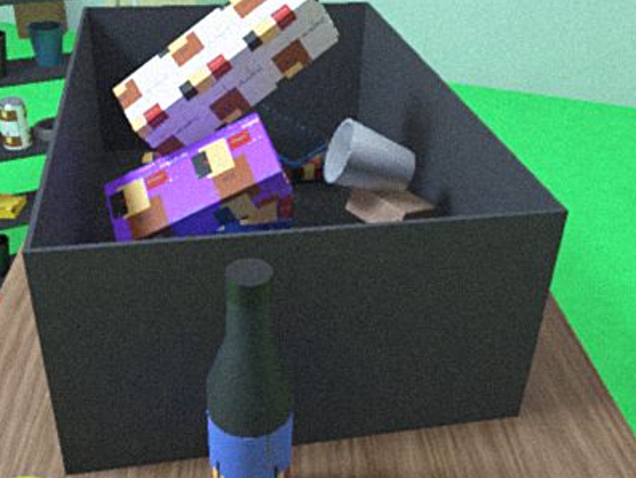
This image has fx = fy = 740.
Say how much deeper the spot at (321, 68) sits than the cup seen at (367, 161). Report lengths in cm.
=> About 37.4cm
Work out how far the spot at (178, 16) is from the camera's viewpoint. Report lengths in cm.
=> About 101.1cm
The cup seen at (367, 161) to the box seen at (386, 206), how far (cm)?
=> About 5.5cm
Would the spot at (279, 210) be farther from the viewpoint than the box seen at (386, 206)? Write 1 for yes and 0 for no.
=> 1
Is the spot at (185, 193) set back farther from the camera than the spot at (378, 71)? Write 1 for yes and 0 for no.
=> 0
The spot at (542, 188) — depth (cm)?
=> About 59.7cm
